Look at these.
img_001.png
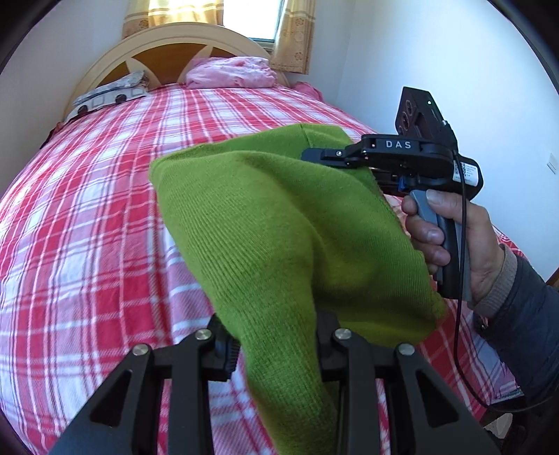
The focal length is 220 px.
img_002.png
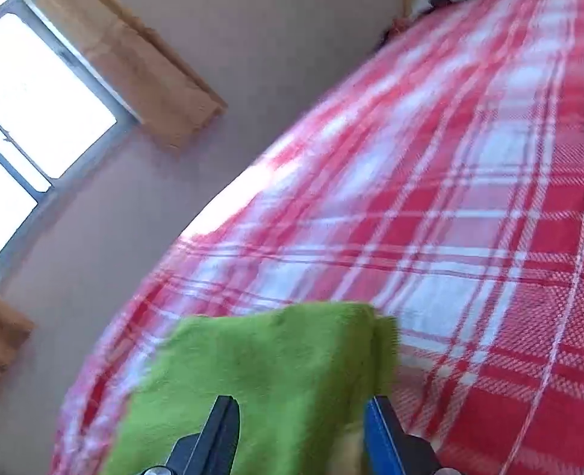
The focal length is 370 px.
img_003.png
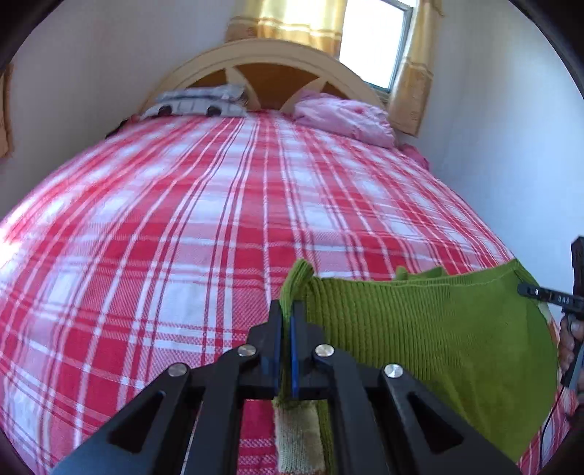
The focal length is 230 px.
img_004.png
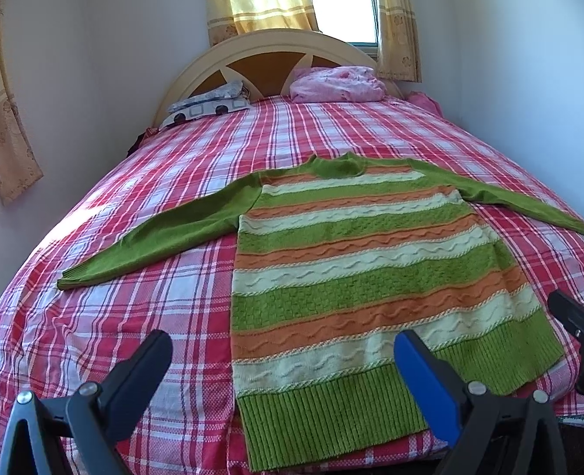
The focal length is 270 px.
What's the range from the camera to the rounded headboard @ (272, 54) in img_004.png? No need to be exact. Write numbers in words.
One thousand five hundred seventy-six millimetres
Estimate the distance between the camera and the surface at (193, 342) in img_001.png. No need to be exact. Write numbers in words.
Seventy-two millimetres
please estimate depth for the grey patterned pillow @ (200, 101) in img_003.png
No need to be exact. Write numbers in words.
Nine hundred fifty-nine millimetres
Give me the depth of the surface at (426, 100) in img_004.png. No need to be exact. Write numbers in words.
One thousand five hundred seventy-one millimetres
